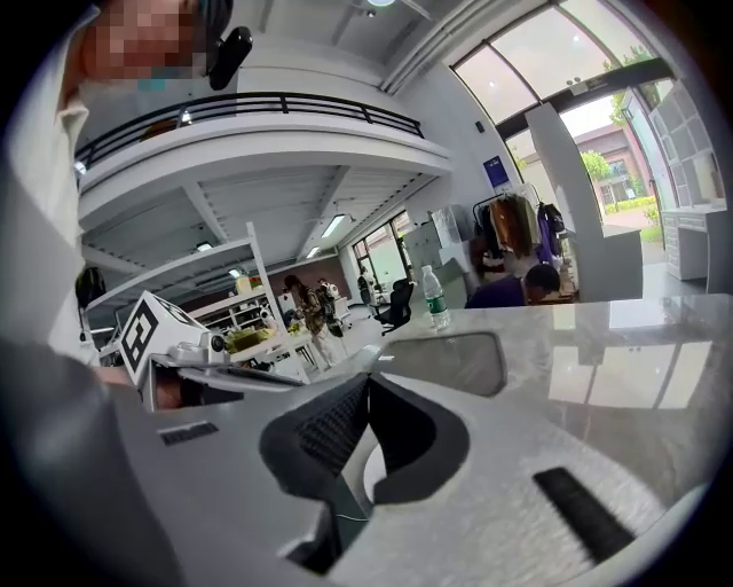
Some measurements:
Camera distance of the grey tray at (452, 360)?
39.1 cm
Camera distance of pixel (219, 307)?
108.1 cm
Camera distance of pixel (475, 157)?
228.0 cm
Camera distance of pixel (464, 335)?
48.2 cm
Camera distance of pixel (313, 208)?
324.4 cm
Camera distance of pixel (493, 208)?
208.5 cm
